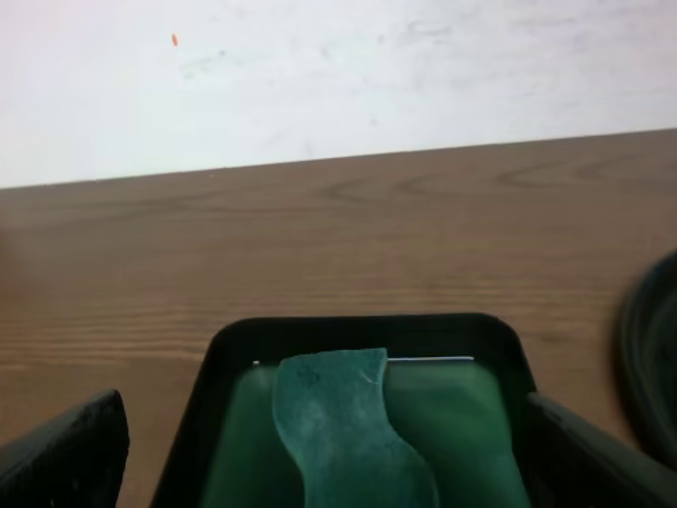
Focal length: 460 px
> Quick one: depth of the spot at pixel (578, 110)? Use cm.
About 57.7 centimetres from the camera.
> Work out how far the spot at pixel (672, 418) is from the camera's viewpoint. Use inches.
The camera is 10.1 inches from the spot at pixel (672, 418).
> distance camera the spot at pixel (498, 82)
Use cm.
It's roughly 55.8 centimetres from the lens.
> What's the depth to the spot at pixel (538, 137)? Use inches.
Approximately 23.5 inches.
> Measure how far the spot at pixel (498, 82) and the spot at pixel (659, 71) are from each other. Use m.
I'd say 0.186 metres.
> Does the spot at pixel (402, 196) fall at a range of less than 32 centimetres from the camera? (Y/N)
N
